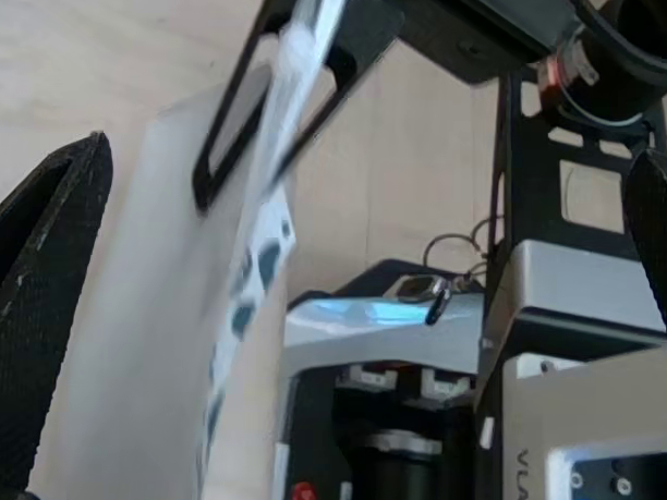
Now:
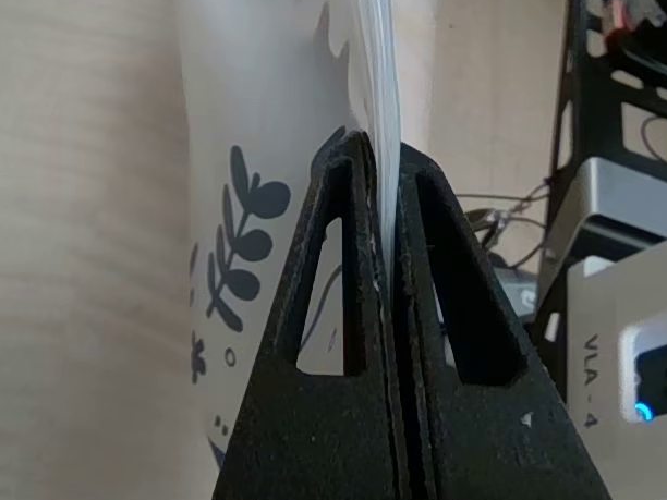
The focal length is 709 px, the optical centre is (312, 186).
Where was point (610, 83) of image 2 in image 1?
[547, 143]
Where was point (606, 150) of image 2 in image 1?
[541, 227]
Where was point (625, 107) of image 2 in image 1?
[563, 165]
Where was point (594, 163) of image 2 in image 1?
[527, 248]
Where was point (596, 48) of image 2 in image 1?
[531, 105]
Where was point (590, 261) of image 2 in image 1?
[523, 361]
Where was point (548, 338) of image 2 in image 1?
[483, 444]
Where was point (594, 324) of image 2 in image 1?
[525, 437]
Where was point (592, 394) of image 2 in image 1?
out of view
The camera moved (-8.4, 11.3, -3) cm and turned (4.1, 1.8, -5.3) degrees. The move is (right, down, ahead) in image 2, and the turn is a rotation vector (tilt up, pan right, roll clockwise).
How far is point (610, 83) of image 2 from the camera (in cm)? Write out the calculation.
Match in image 1: (547, 143)
Lens distortion: small
With the camera's turn undone = (547, 143) rotated by (-4.1, -1.8, 5.3) degrees = (523, 215)
Shift in y = 215 - 83 = 132 px
Pixels from centre = 215 - 186 = 29 px
Depth = (focal length * move down - pixels from centre * move ahead) / shift = (709 * 11.3 - 29 * (-3)) / 132 = (8011.7 - (-87)) / 132 = 8098.7 / 132 = 61.4 cm
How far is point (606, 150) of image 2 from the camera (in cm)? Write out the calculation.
Match in image 1: (541, 227)
Lens distortion: small
With the camera's turn undone = (541, 227) rotated by (-4.1, -1.8, 5.3) degrees = (511, 297)
Shift in y = 297 - 150 = 147 px
Pixels from centre = 297 - 186 = 111 px
Depth = (focal length * move down - pixels from centre * move ahead) / shift = (709 * 11.3 - 111 * (-3)) / 147 = (8011.7 - (-333)) / 147 = 8344.7 / 147 = 56.8 cm
